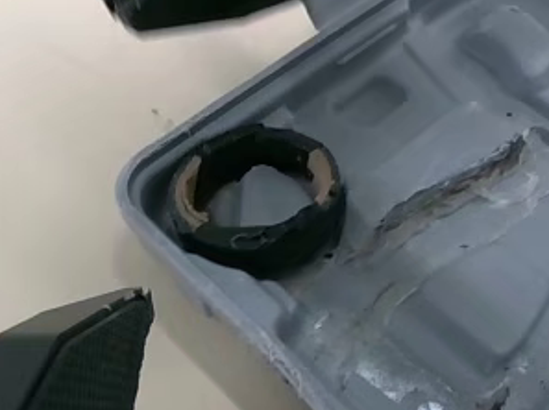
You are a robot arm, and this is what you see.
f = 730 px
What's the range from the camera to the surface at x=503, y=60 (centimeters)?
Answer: 22.9 cm
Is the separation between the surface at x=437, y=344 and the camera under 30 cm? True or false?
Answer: True
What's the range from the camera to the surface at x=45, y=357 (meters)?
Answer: 0.073 m
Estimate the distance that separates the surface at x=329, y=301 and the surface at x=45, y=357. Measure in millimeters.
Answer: 121 mm
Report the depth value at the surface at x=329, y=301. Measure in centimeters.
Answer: 18.9 cm
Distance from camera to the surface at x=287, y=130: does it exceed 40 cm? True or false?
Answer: False
